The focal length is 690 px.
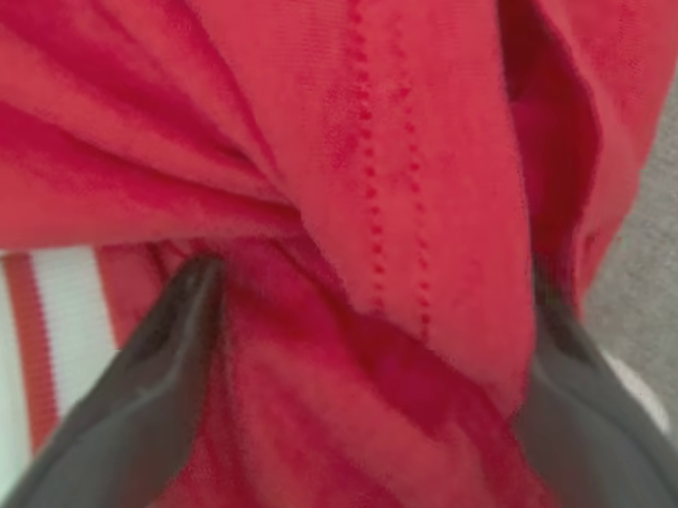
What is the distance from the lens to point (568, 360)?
0.083 metres

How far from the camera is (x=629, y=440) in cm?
7.3

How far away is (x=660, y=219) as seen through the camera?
0.383 ft

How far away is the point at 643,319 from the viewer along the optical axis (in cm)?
10.8
